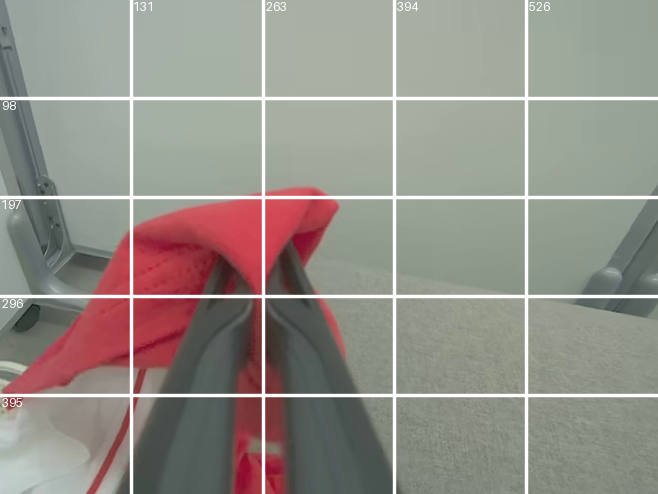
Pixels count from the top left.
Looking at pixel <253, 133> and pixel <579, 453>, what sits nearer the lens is pixel <579, 453>.
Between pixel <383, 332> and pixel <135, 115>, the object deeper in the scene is pixel <135, 115>.
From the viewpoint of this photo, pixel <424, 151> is 650 mm away.
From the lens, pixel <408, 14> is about 543 mm away.
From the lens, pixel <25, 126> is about 659 mm away.
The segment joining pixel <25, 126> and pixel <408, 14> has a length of 650 mm.
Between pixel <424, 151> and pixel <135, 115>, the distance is 451 mm.
